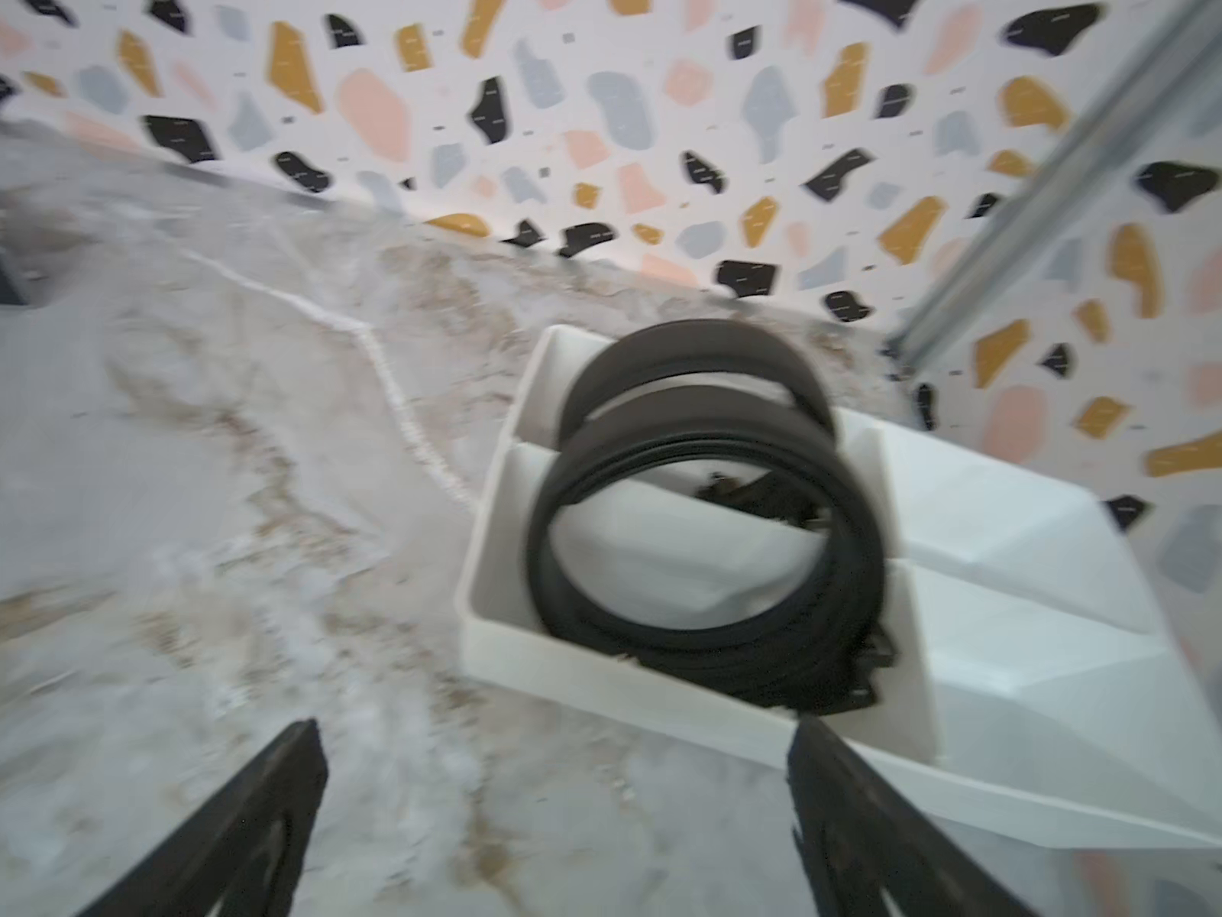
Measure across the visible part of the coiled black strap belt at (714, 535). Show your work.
Real span ≈ 14.1 cm
Edge pixels: (545, 479), (883, 592)
Apparent span = √((883 - 545)² + (592 - 479)²) = 356 px
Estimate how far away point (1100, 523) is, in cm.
27.0
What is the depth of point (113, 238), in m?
0.358
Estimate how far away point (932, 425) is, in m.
0.468
